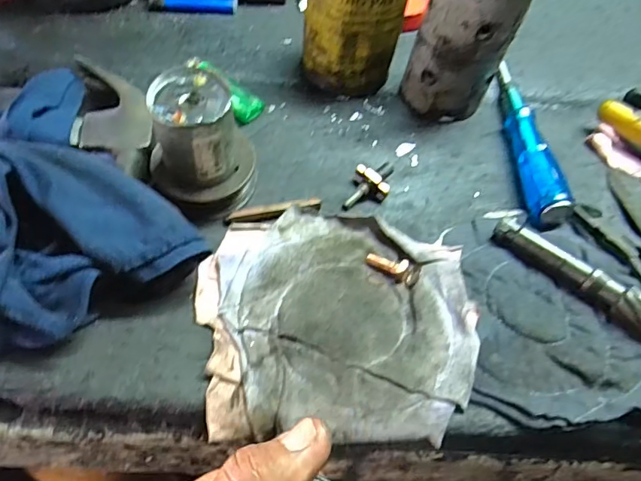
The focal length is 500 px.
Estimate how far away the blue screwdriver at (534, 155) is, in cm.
37.7
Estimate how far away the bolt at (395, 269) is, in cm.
31.6
